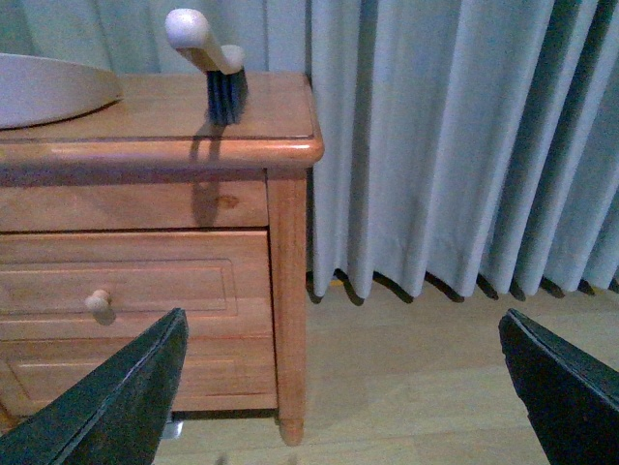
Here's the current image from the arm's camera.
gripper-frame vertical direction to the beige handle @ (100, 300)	down
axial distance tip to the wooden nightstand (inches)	10.6
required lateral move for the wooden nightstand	left
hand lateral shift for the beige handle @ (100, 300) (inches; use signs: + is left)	+9.4
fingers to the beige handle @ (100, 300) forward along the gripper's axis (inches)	9.9
